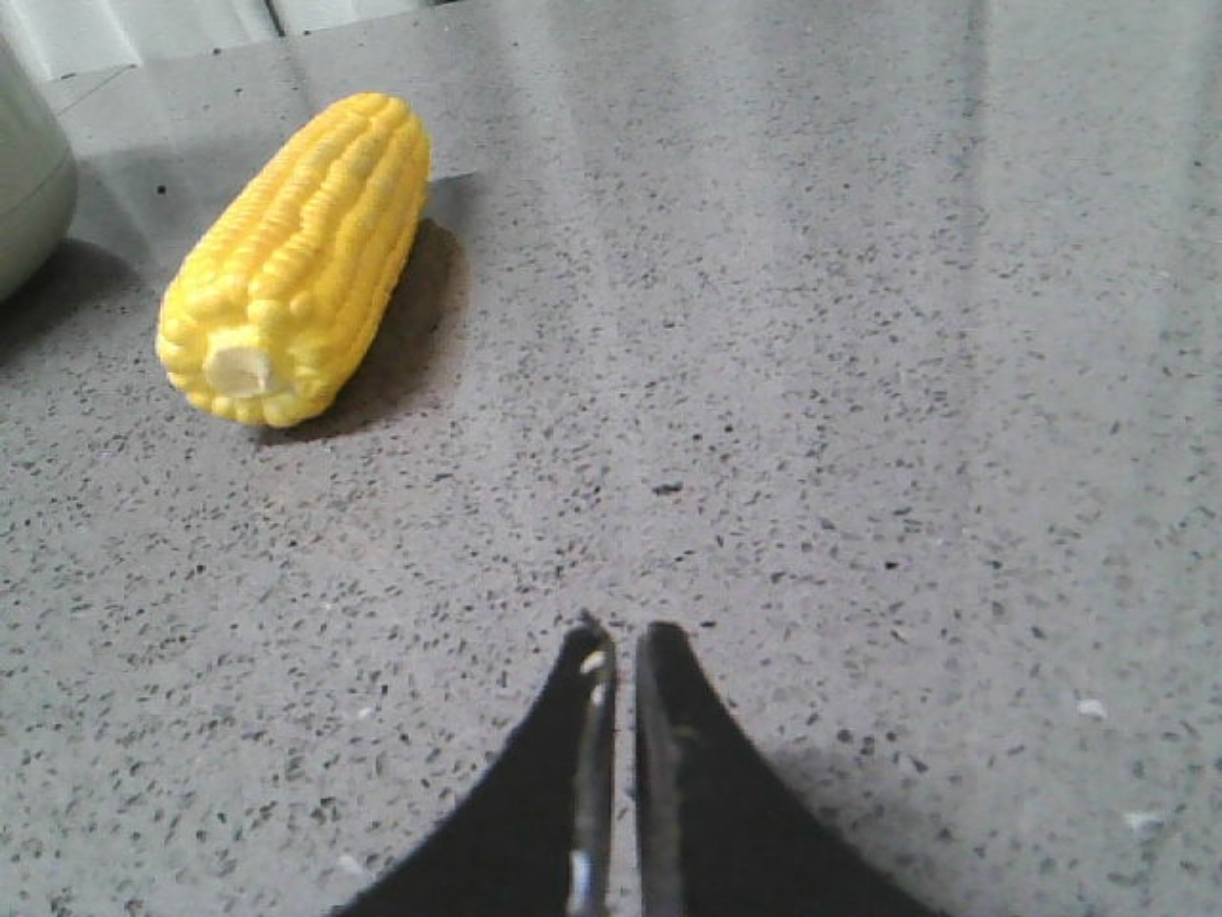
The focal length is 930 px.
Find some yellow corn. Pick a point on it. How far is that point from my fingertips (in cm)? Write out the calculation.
Where the fingertips would meet: at (624, 692), depth ≈ 11.7 cm
Yellow corn: at (273, 306), depth ≈ 21.7 cm
Ahead = object depth - fingertip depth = 21.7 - 11.7 = 10.0 cm
Right of the fingertips ≈ -8.0 cm
Down from the fingertips ≈ -6.2 cm
Straight-line distance = √(ahead² + right² + down²) = √(10.0² + (-8.0)² + (-6.2)²) = 14.2 cm
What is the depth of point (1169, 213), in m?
0.243
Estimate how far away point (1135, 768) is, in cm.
13.4
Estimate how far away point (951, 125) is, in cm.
31.1
